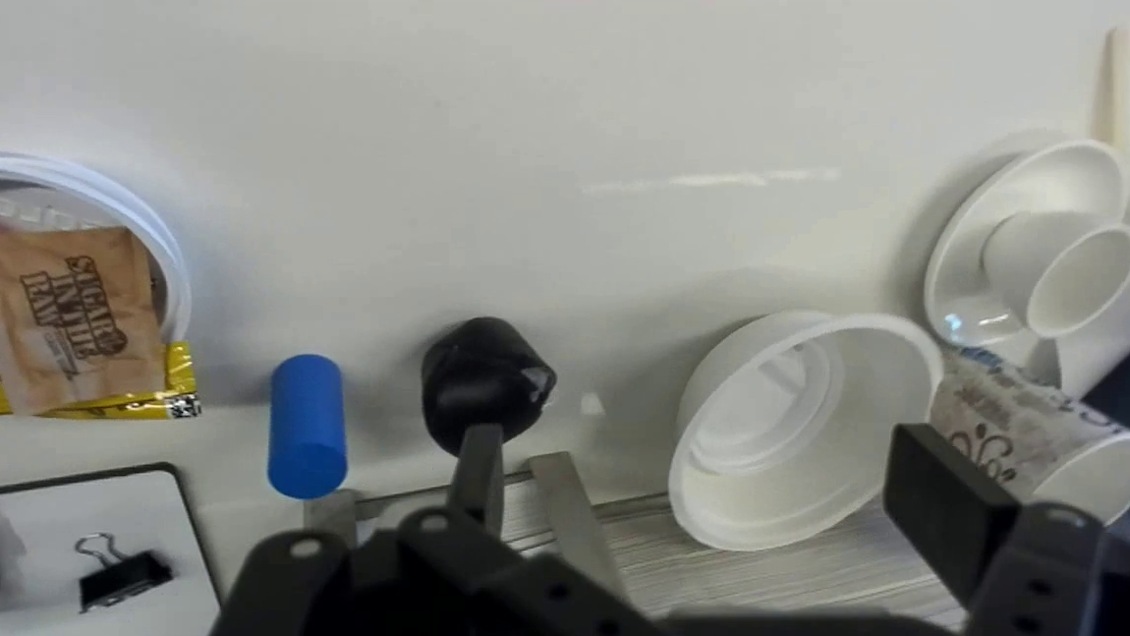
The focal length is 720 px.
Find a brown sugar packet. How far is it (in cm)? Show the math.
Pixel: (63, 279)
Edges: (54, 232), (85, 400)
Size in pixels = √((85 - 54)² + (400 - 232)²) = 171 px
Actual size ≈ 5.9 cm
Depth = focal length × actual size / size in pixels = 720 × 5.9 / 171 = 24.8 cm
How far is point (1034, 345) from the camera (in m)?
0.440
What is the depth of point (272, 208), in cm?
27.8
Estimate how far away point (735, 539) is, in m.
0.386
